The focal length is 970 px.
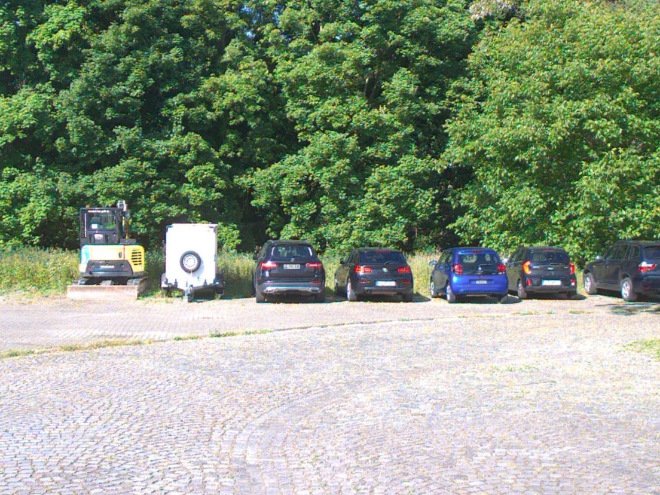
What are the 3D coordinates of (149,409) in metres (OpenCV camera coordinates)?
(-1.72, 1.47, 9.11)

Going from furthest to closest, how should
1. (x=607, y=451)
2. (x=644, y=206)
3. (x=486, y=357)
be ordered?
(x=644, y=206)
(x=486, y=357)
(x=607, y=451)

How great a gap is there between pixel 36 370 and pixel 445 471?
22.8 feet

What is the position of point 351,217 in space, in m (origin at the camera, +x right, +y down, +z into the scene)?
(0.85, -1.15, 39.67)

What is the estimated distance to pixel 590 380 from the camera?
10.9 m

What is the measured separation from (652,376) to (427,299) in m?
16.2

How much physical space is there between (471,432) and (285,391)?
3.04m

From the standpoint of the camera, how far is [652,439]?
24.3 feet

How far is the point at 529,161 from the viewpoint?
36.7 m

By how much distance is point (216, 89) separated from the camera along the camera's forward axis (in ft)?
127

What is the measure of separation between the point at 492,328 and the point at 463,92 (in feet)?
80.7

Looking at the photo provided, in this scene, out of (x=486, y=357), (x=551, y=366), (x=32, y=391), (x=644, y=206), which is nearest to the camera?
(x=32, y=391)

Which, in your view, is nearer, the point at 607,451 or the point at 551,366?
the point at 607,451

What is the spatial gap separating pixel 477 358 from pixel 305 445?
6369 millimetres

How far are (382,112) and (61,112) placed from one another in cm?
1272

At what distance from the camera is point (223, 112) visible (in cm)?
4110

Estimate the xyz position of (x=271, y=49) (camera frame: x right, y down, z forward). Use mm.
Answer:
(-2507, -8018, 40934)

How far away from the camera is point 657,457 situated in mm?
6797

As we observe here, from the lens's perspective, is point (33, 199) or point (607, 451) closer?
point (607, 451)

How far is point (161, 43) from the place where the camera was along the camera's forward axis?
37.7 metres

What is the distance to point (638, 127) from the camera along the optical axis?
114ft

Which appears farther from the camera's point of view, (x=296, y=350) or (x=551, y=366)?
(x=296, y=350)

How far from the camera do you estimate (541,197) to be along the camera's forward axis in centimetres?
3656
